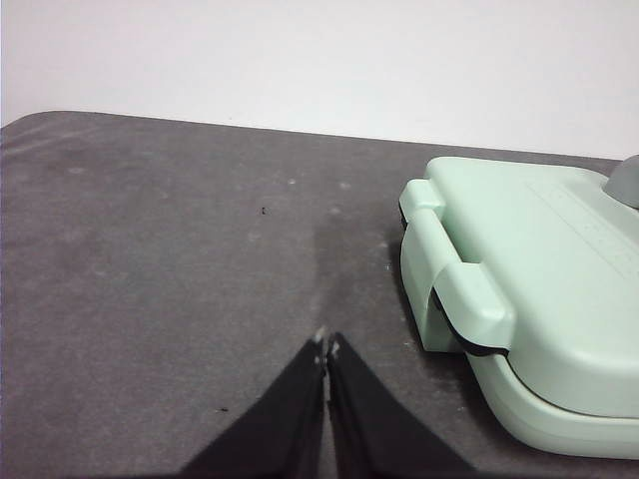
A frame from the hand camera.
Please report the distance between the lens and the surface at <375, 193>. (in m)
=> 0.536 m
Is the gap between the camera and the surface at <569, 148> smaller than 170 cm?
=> yes
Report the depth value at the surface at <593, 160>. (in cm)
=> 73.6 cm
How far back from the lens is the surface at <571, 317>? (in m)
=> 0.215 m
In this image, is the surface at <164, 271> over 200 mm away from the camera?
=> yes
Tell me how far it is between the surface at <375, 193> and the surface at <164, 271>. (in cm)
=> 27.0 cm
